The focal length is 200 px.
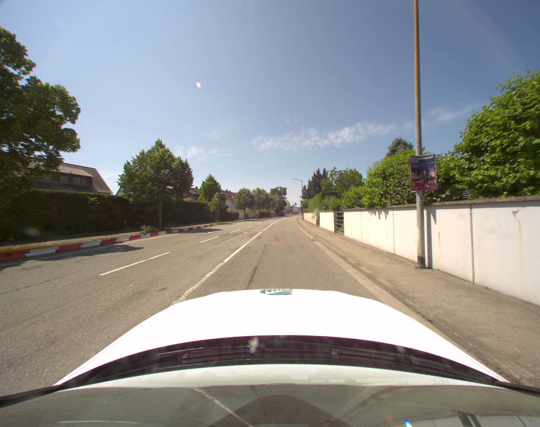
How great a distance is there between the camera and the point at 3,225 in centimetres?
1278

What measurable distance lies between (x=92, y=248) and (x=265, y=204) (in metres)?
49.3

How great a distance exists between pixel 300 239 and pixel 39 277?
1009cm

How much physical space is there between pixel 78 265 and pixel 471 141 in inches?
420

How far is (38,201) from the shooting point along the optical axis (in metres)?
14.4

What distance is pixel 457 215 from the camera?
416 centimetres

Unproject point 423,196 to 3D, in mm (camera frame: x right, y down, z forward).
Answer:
(4127, -437, 5591)

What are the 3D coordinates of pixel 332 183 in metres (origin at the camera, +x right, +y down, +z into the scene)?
(15.39, -7.28, 52.79)

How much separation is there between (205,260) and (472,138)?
7.31 m

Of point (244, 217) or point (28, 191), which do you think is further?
point (244, 217)

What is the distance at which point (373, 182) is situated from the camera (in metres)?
7.84

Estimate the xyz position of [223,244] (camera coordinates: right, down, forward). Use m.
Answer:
(-2.54, 1.60, 10.09)

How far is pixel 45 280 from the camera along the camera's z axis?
4986 mm

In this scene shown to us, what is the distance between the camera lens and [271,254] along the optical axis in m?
7.43

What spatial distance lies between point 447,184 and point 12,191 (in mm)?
18790

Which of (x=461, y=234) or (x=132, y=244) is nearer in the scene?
(x=461, y=234)

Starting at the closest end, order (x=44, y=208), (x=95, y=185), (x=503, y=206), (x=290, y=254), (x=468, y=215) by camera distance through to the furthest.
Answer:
1. (x=503, y=206)
2. (x=468, y=215)
3. (x=290, y=254)
4. (x=44, y=208)
5. (x=95, y=185)

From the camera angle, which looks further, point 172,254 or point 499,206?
point 172,254

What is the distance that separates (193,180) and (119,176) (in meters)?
6.48

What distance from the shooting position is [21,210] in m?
13.6

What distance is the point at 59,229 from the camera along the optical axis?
15.7 meters

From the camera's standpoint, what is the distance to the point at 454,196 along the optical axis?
516cm

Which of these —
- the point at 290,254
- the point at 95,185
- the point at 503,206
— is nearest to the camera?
the point at 503,206
